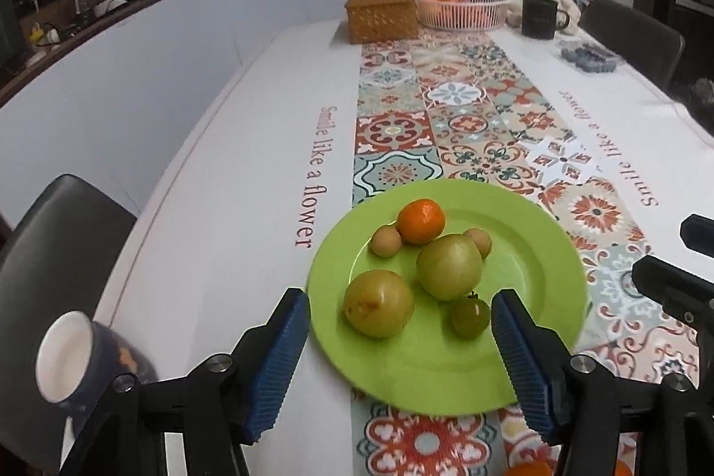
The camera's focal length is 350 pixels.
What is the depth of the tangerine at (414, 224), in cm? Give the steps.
Real size ≈ 4.1 cm
Edge pixels: (399, 233), (442, 210)
Apparent size = sqrt((442 - 399)^2 + (233 - 210)^2) = 49 px
Distance = focal length * real size / apparent size = 350 * 4.1 / 49 = 29.3 cm
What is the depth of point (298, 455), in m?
0.19
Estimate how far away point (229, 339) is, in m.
0.26
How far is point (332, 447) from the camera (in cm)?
19.4
